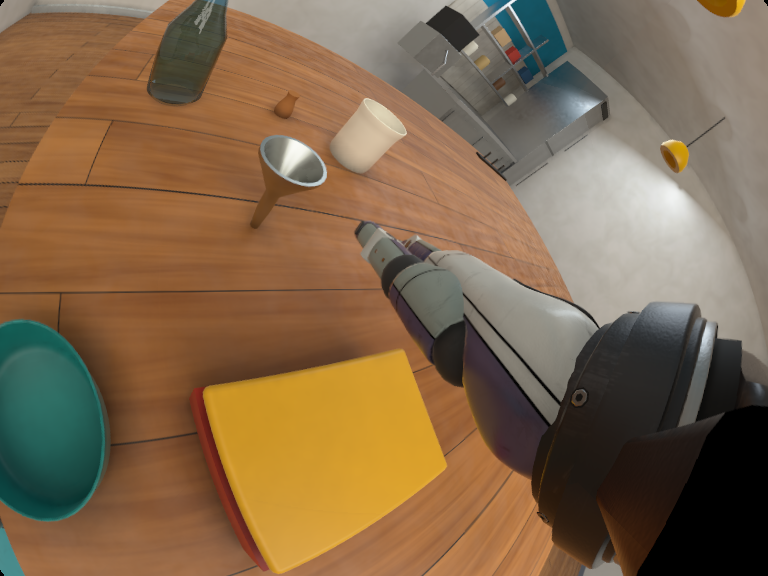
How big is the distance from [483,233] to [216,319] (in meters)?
0.870

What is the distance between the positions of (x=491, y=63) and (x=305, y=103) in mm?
4624

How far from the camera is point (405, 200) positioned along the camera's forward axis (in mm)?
629

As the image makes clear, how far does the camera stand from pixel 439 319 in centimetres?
8.7

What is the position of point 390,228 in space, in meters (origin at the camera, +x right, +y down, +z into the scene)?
(0.012, -0.110, 0.525)

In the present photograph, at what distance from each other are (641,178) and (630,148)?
50.2cm

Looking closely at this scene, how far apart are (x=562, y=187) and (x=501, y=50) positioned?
7.351 ft

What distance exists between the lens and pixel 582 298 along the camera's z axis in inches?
139.39

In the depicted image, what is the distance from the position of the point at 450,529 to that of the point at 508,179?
472.6 cm

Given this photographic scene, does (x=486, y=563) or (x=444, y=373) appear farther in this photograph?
(x=486, y=563)

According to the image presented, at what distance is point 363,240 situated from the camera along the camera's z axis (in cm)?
15.6

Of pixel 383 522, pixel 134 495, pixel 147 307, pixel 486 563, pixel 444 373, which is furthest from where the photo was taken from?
pixel 486 563

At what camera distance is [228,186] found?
317 mm

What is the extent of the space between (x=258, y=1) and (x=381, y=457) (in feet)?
12.376

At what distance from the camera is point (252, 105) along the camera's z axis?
42.5 cm

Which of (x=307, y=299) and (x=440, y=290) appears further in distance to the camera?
(x=307, y=299)

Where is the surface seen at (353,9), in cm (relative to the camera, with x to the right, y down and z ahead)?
(-35.5, -324.5, 221.1)

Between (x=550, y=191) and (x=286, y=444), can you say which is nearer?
(x=286, y=444)

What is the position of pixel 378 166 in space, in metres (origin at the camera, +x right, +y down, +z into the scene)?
(-0.013, -0.282, 0.626)

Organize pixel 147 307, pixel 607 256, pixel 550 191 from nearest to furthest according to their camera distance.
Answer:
pixel 147 307
pixel 607 256
pixel 550 191

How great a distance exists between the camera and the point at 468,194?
1.047 meters

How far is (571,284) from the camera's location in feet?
12.014

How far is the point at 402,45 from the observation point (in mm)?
2087
